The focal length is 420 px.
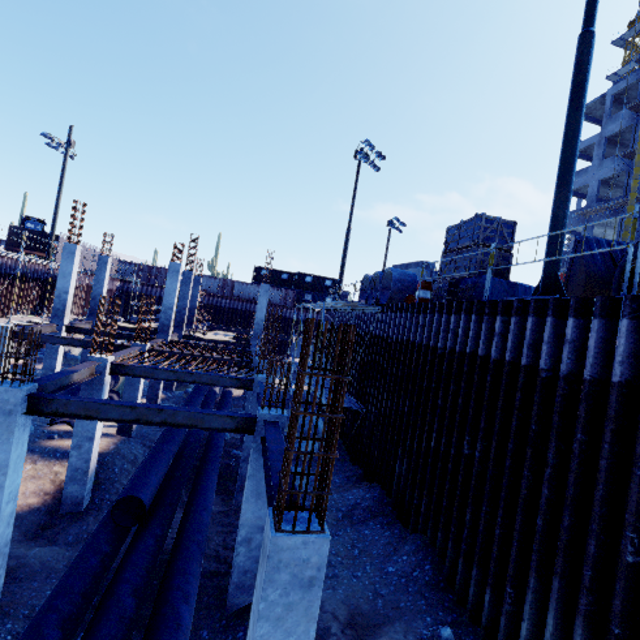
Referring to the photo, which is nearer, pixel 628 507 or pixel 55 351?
pixel 628 507

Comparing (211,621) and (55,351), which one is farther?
(55,351)

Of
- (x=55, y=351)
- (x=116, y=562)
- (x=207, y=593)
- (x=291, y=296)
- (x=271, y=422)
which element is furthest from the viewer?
(x=291, y=296)

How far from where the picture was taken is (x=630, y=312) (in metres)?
5.38

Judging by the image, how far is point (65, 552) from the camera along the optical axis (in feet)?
37.4

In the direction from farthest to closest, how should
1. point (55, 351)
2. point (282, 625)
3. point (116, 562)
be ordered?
point (55, 351) > point (116, 562) > point (282, 625)

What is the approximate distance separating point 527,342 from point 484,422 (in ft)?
6.60

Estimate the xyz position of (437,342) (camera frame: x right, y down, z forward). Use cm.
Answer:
(327, 61, 1121)

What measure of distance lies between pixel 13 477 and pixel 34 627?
322 cm

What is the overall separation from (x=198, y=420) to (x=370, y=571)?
17.2 ft

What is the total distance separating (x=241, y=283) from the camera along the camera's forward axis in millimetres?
55305

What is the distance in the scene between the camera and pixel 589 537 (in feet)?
17.9

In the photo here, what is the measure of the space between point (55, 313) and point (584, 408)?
2380 cm

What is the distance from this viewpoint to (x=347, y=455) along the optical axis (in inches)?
695

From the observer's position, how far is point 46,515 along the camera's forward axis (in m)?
13.1

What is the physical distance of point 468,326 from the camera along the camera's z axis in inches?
383

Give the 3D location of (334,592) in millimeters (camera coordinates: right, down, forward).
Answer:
(345, 5694, 8749)

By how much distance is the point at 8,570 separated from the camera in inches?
413

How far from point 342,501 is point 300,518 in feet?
30.4

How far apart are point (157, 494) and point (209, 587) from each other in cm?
258

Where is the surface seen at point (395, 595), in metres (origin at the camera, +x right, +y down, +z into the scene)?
(1.64, 5.82, 8.74)

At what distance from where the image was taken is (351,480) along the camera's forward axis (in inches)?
595
